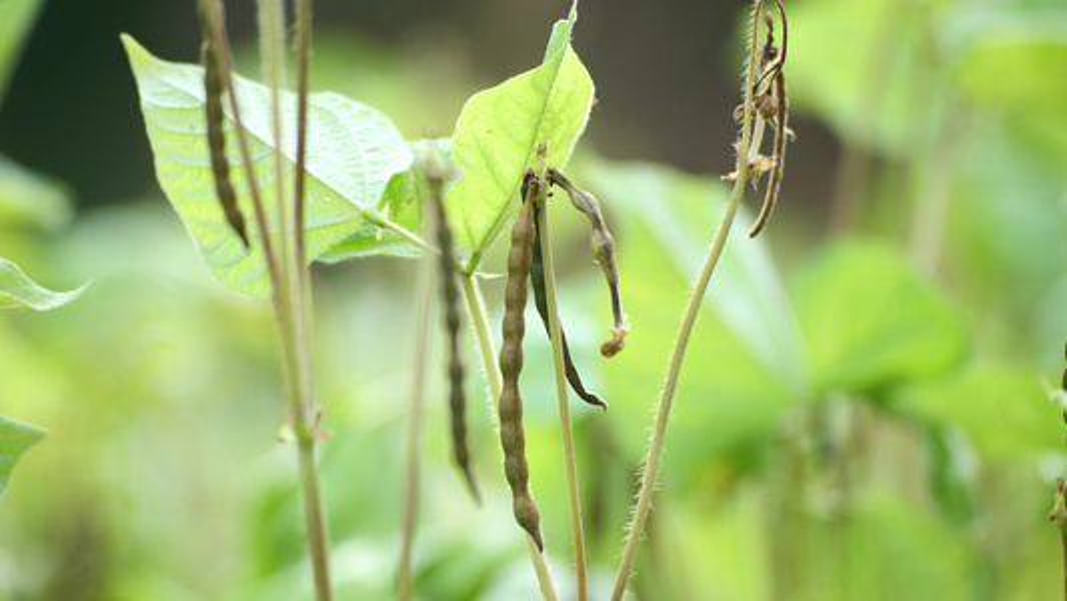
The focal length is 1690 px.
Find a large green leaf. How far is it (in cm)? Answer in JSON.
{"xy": [329, 165], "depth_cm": 40.8}
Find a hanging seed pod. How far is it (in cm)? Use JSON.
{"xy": [515, 367], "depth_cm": 37.0}
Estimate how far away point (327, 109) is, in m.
0.416
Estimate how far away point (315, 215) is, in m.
0.404
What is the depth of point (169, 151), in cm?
40.4
